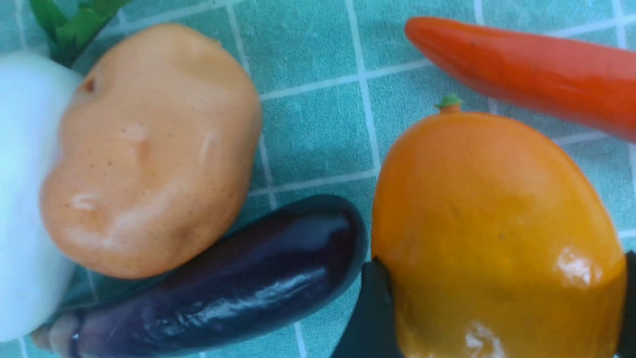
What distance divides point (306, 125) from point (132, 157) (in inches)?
2.93

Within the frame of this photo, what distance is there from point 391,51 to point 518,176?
0.099 meters

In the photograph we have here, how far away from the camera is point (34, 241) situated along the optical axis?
17.7cm

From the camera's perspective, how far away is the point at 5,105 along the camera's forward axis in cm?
16.7

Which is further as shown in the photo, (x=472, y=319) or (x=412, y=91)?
(x=412, y=91)

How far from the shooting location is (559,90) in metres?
0.153

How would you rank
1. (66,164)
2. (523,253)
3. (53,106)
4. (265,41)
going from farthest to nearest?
(265,41), (53,106), (66,164), (523,253)

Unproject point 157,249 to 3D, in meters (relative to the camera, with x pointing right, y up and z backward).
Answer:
(-0.059, -0.022, -0.156)

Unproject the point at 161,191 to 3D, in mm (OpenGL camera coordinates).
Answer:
(-54, -1, -147)

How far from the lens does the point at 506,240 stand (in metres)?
0.099

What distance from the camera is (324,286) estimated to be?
16.2 centimetres

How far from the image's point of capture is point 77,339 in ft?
0.628

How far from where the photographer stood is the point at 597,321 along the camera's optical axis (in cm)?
9.5

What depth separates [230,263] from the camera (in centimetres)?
16.6

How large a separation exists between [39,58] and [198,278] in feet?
0.361

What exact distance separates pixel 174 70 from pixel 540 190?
0.380ft

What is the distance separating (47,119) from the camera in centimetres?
16.9

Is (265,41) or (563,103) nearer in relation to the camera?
(563,103)

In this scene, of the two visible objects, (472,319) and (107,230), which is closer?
(472,319)

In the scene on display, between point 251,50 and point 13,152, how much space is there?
99 millimetres

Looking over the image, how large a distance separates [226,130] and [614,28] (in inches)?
5.81

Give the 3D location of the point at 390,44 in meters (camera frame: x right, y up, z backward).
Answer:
(0.026, 0.058, -0.184)

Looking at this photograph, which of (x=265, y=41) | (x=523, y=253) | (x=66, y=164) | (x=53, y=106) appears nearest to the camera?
(x=523, y=253)
